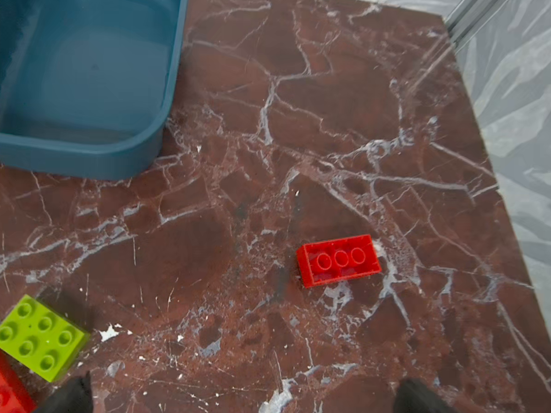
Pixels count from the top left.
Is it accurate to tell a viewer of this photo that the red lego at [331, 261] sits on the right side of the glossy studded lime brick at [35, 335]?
yes
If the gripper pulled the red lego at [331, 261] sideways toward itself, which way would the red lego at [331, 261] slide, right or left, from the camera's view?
left
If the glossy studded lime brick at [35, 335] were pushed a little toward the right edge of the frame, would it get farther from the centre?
no
